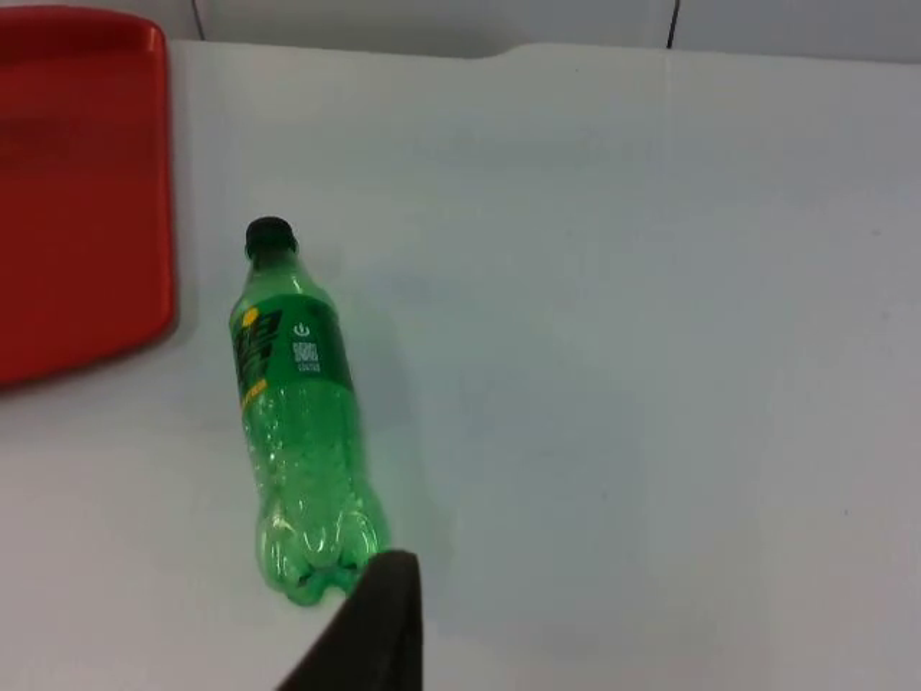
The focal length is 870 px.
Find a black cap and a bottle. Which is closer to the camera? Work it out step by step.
Black cap: pixel (269, 231), depth ≈ 53.3 cm
Bottle: pixel (321, 529), depth ≈ 41.0 cm
Depths: 41.0 < 53.3
Answer: bottle
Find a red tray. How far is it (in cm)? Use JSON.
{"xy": [88, 294], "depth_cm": 55.8}
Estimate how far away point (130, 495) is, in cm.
47.6
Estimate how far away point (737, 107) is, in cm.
67.4
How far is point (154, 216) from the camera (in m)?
0.599
